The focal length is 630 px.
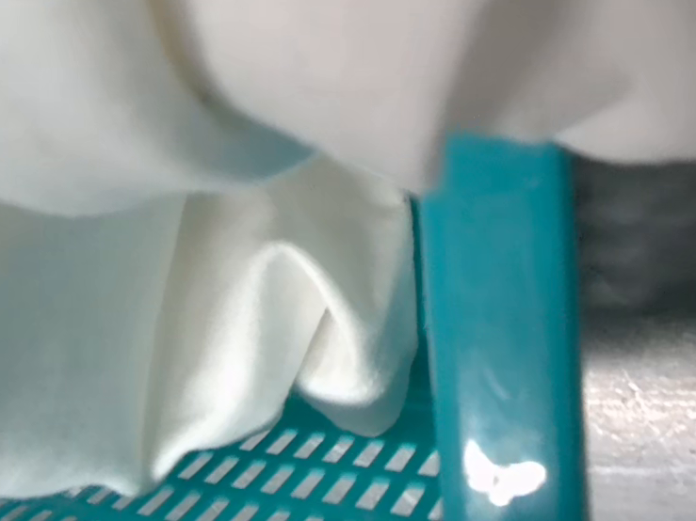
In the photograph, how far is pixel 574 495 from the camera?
0.205ft

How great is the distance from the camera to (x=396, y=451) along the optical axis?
172mm

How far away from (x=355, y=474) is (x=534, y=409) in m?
0.116

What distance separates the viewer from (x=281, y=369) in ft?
0.555

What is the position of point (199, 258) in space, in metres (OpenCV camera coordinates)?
(-0.032, -0.001, 0.155)

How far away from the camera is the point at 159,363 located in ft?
0.526

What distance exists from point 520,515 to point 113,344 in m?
0.104

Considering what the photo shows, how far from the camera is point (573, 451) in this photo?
62 mm

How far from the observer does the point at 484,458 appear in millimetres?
64

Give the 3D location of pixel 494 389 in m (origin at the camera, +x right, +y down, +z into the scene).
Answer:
(0.015, 0.012, 0.062)

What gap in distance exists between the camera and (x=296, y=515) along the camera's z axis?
165 millimetres

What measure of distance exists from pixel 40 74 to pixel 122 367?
0.106 metres

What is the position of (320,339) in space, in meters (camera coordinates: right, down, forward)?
(-0.005, 0.018, 0.170)

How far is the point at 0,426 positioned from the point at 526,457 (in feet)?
0.329

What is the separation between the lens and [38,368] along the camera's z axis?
0.432 feet

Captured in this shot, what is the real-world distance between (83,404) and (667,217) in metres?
0.140

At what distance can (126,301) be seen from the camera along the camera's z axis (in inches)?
5.72
